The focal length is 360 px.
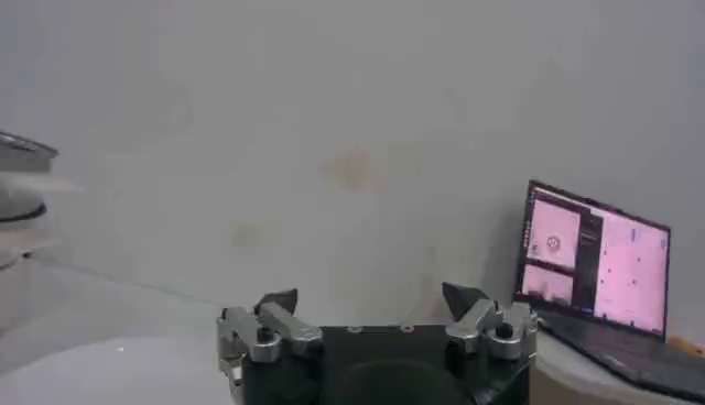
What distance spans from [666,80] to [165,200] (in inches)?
42.45

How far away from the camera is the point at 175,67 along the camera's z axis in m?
0.64

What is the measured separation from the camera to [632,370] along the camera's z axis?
43.9 centimetres

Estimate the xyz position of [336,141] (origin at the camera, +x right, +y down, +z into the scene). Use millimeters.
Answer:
(-35, -128, 693)

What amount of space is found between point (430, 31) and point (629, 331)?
714 mm

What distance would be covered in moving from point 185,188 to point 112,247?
0.17 m

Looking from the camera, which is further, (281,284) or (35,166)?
(281,284)

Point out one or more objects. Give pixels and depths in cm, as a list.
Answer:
- laptop [600, 264]: 71.5 cm

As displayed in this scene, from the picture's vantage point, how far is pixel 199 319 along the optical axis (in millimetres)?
599

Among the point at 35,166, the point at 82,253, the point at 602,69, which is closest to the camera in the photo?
the point at 35,166

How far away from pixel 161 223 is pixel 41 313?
8.78 inches

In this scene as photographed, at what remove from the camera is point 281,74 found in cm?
66.7

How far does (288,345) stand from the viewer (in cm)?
12.6

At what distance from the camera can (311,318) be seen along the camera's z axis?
712mm

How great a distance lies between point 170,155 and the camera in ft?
2.15

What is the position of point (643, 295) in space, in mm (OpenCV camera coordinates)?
(599, 182, 735)

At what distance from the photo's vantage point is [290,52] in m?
0.67

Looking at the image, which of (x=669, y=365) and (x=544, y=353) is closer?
(x=544, y=353)
